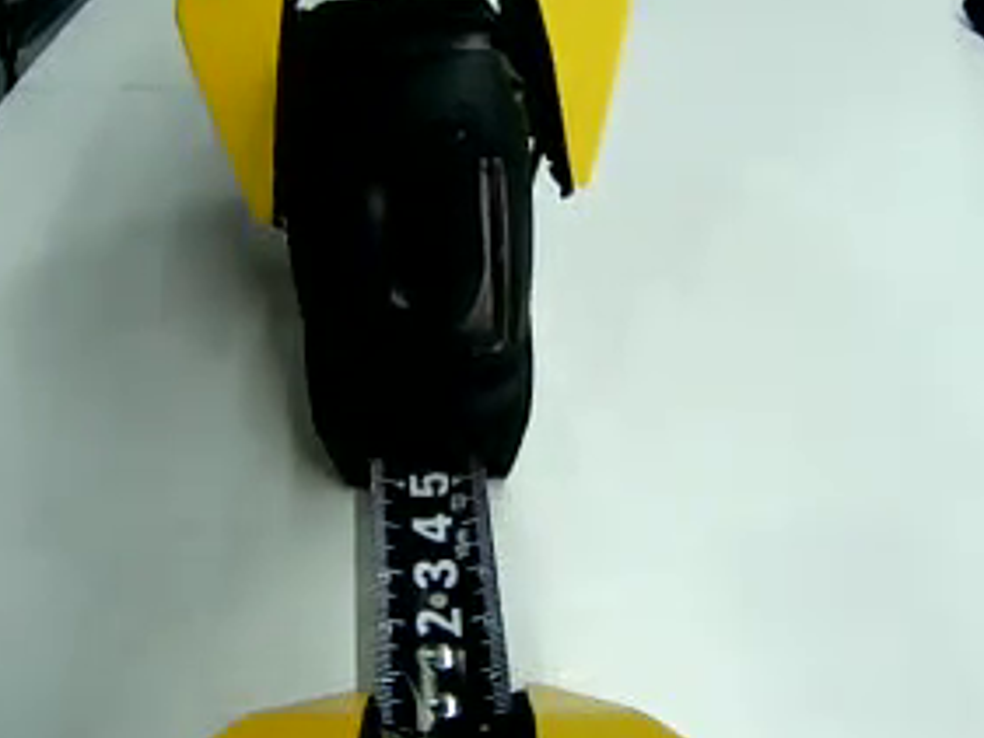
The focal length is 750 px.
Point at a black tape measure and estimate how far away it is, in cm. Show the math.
Pixel: (439, 624)
Edges: (376, 609), (499, 605)
Apparent size = sqrt((499 - 376)^2 + (609 - 605)^2) = 123 px
True size: about 2.2 cm
Depth = focal length * true size / apparent size = 750 * 2.2 / 123 = 13.4 cm
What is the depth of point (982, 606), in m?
0.125
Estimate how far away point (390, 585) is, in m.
0.133
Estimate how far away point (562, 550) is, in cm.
14.5
